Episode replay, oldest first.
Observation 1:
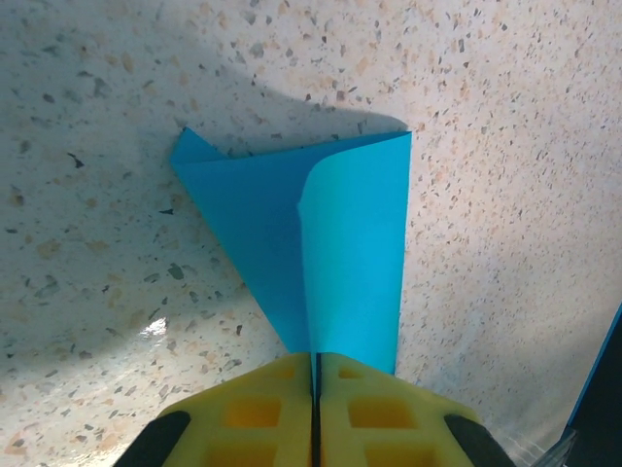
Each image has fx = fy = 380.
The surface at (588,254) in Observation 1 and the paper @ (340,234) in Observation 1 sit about 306mm from each other.
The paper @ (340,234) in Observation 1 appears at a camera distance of 117mm.
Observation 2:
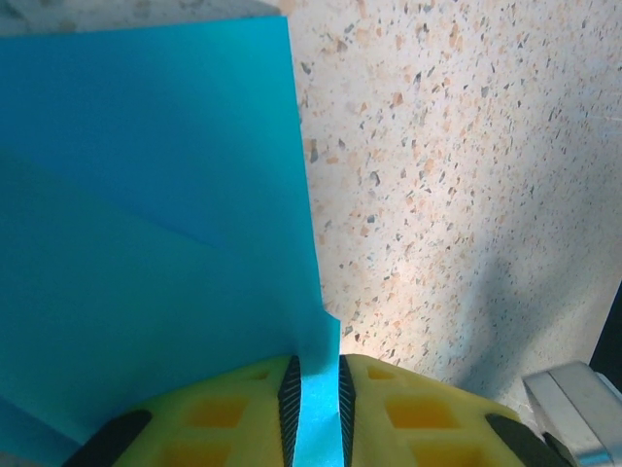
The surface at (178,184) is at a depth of 60mm.
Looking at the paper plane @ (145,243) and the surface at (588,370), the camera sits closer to the paper plane @ (145,243).
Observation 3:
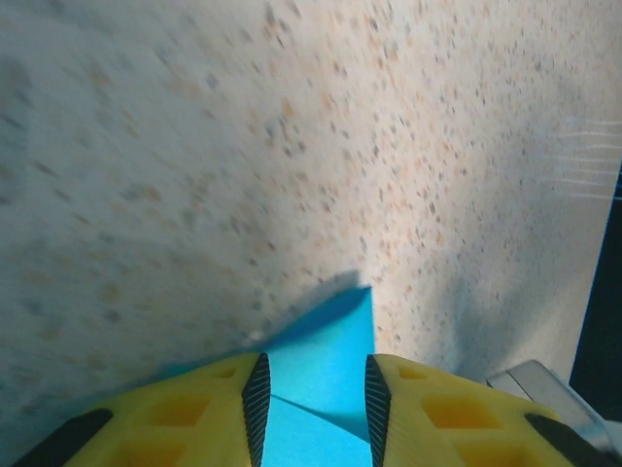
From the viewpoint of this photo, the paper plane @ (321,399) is 117mm away.
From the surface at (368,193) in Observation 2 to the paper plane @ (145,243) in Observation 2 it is 54mm.
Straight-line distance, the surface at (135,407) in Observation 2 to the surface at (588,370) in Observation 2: 151mm.
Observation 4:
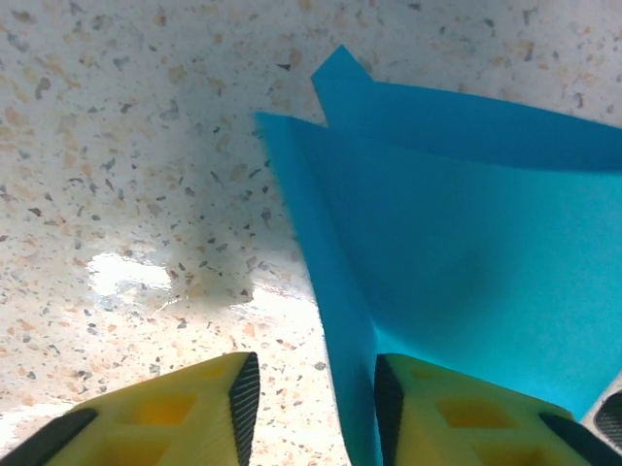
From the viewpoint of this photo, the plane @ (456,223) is 104mm away.
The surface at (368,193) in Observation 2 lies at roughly 94mm from the camera.
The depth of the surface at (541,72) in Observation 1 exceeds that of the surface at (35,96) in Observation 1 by 107mm.
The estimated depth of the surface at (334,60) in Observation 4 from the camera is 92mm.
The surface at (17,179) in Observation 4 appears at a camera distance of 89mm.
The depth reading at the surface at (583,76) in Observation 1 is 204mm.
